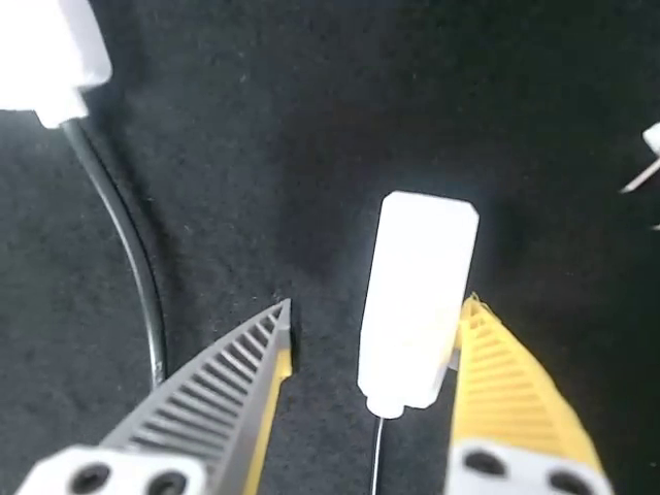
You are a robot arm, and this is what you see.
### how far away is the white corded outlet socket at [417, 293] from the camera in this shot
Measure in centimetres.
11.2 cm

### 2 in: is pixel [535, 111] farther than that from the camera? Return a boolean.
true

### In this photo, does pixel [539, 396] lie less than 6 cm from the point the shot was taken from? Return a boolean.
false

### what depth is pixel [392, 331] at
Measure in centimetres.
11.4 cm

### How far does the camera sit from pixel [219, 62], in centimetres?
13.1 cm

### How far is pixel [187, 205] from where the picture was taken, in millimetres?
141 mm

